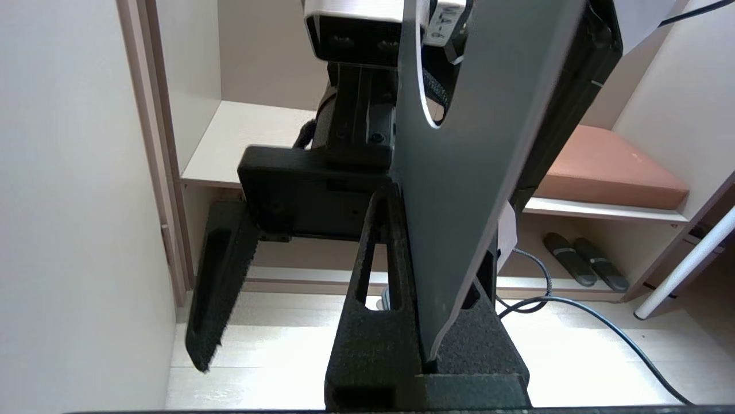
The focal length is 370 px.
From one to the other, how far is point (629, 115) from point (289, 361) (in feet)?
4.757

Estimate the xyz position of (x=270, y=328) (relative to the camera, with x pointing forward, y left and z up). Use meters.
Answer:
(1.089, 0.294, -0.345)

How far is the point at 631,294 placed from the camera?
1.359 metres

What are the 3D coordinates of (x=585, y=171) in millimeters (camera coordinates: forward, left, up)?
(1089, -632, 115)

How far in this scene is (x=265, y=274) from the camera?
118.3cm

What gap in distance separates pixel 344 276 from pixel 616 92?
3.880ft

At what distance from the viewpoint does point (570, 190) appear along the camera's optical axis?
1.088 metres

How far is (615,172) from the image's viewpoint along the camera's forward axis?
1127 mm

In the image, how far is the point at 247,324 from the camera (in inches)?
42.45

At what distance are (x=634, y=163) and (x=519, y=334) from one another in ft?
2.238

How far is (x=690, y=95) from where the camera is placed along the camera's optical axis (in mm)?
1162

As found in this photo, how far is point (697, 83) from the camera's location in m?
1.144

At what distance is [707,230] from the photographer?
1.173 metres

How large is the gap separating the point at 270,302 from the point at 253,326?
0.329 feet

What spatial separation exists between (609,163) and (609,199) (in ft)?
0.412

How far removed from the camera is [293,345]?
1.067 metres

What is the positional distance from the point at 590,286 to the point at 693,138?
1.891ft

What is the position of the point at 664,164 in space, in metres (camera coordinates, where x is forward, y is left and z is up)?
(1.232, -0.981, 0.154)
